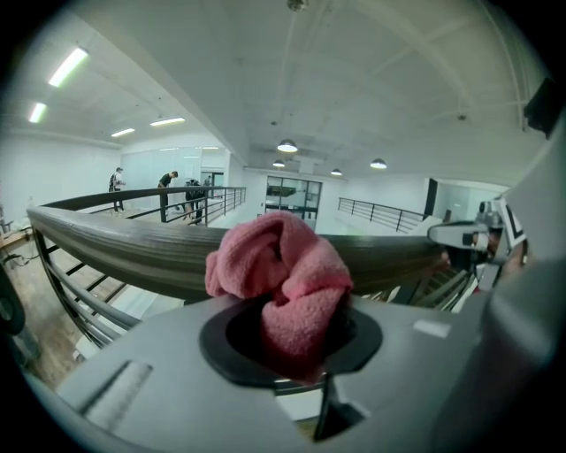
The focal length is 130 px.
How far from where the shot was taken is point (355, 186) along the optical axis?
6582 mm

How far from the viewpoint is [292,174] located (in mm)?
7287

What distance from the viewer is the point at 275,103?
3033 mm

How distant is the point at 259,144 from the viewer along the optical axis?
6014mm

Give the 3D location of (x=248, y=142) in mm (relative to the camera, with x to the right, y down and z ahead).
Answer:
(-1587, -3453, 5329)

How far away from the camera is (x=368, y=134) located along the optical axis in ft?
12.285

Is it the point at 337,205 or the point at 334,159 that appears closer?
the point at 334,159

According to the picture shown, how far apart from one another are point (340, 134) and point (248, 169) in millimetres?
4666

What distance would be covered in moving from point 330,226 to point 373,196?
12.156 ft

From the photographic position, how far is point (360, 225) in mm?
6005

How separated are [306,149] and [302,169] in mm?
1340

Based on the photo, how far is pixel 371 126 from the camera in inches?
128.56

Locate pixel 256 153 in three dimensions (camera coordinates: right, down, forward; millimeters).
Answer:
(-1499, -3624, 6682)

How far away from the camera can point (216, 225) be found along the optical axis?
2.833 m

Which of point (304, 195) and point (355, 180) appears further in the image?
point (304, 195)

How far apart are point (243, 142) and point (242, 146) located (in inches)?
5.88

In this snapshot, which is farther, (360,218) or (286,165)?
(286,165)
